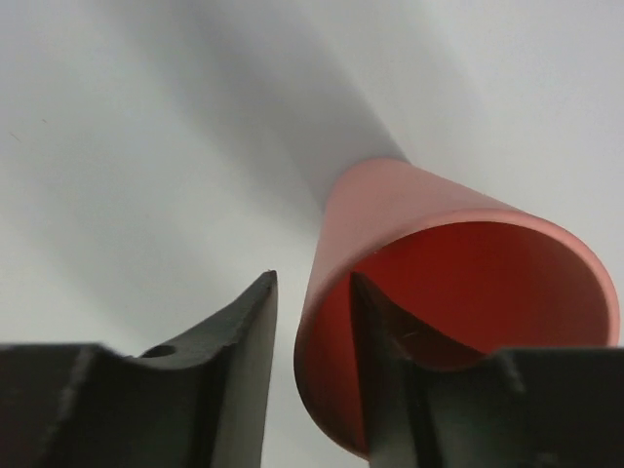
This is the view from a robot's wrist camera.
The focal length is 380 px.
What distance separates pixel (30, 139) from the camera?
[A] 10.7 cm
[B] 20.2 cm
[B] 20.2 cm
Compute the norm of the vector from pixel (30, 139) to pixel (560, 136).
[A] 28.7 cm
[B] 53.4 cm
[A] 28.7 cm
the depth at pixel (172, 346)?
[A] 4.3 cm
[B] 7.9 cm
[B] 7.9 cm
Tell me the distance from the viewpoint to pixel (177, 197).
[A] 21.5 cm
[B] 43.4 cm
[A] 21.5 cm
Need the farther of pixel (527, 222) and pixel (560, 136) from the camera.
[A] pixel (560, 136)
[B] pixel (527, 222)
[A] pixel (560, 136)
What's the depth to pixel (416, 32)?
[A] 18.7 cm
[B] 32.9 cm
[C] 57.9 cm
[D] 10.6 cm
[A] 18.7 cm
